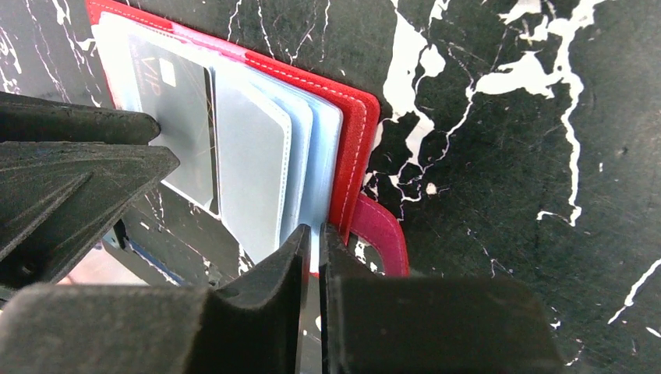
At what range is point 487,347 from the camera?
2.9 cm

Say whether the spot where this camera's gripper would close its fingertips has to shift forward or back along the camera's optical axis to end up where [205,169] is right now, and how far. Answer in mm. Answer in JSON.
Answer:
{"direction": "forward", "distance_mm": 29}

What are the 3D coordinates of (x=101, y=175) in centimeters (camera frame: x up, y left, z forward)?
(0.6, 9.4, 13.7)

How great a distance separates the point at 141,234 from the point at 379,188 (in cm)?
25.9

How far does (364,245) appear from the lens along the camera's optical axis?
0.501 ft

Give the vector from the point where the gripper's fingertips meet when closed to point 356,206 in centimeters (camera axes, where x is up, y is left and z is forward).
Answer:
(1.1, -1.8, -0.9)

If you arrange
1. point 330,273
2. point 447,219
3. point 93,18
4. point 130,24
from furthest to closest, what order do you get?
point 93,18 → point 130,24 → point 447,219 → point 330,273

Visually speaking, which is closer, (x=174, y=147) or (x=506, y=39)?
(x=506, y=39)

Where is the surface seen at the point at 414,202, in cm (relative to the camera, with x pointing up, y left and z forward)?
(-0.5, -3.1, 12.7)

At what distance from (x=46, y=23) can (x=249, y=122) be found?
0.17m

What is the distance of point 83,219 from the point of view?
14.1cm

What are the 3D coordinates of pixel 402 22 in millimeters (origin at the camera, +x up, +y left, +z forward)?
(49, -21, 98)

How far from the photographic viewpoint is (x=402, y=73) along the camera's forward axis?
0.10 m

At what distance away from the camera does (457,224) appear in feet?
0.40

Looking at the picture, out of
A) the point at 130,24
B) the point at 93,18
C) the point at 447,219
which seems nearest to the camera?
the point at 447,219

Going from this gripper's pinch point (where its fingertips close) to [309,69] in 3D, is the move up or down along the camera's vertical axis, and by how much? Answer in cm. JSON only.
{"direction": "up", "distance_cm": 6.2}

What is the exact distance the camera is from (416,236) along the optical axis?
135 mm

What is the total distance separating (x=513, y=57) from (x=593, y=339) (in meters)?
0.10

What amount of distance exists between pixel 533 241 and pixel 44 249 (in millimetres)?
187

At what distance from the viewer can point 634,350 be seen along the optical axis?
11.0 cm

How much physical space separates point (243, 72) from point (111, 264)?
1.262 ft

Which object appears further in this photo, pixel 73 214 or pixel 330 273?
pixel 73 214

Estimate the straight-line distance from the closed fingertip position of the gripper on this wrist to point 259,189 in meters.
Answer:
0.03

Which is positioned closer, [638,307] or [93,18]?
[638,307]

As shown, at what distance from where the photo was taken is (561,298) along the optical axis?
4.49 inches

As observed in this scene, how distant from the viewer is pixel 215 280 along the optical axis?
0.26m

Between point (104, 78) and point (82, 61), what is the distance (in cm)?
2.1
